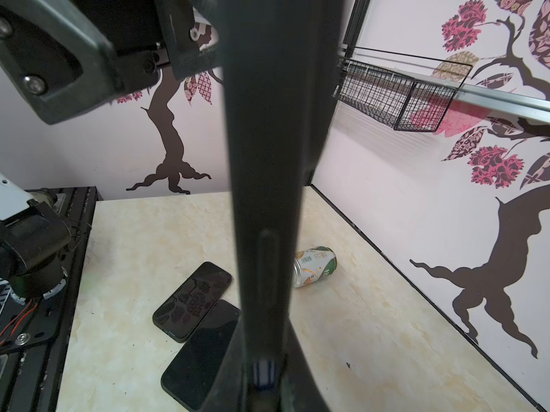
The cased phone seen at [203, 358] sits 14.2 in from the camera.
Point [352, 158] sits 31.4 in from the camera.
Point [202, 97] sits 24.9 in from the camera.
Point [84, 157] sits 22.9 in from the camera.
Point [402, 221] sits 26.4 in from the camera.
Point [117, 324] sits 14.7 in from the camera.
